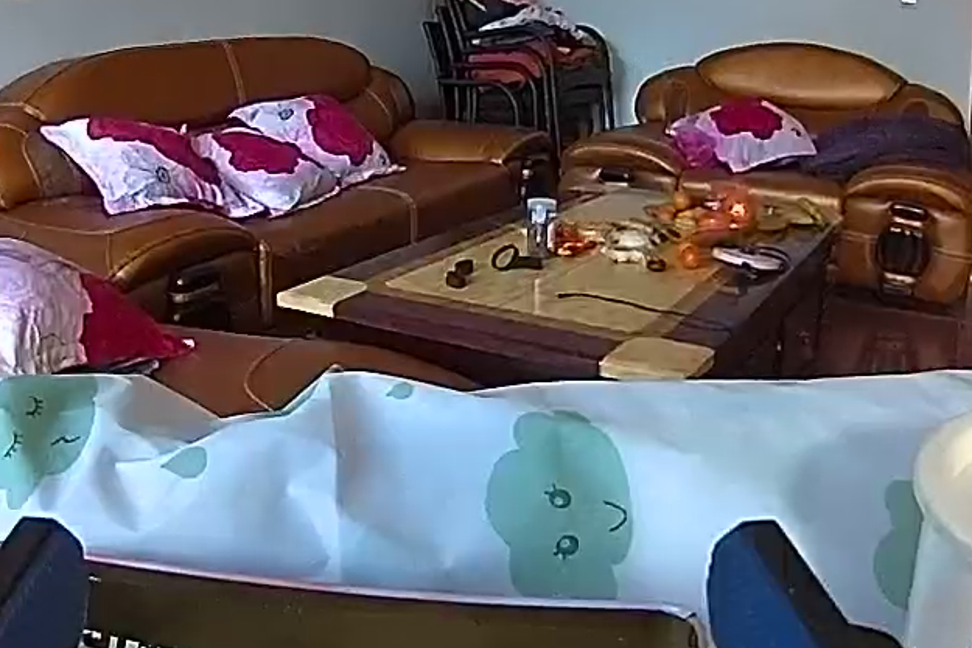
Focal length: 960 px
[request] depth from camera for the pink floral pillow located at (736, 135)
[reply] approx. 129.5 in
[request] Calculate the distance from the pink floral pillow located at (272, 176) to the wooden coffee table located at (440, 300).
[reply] approx. 46.1 in
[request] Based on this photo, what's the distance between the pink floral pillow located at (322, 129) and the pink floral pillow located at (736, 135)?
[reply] approx. 58.5 in
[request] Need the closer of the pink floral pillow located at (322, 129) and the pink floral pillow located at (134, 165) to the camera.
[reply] the pink floral pillow located at (134, 165)
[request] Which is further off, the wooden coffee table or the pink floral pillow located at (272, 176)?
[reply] the pink floral pillow
